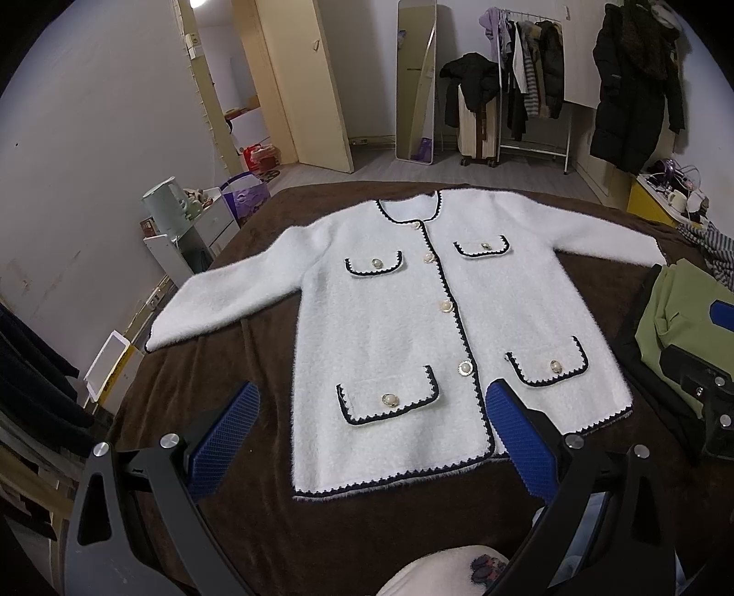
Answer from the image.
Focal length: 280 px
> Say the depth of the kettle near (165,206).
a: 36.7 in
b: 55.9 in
a
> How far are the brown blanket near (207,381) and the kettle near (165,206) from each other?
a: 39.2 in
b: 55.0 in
a
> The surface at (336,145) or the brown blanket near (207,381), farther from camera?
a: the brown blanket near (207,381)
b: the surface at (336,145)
b
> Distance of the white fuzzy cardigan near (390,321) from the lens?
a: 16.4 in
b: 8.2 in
a
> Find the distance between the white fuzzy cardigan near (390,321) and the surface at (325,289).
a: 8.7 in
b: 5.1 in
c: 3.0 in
b
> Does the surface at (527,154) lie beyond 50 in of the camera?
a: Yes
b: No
a
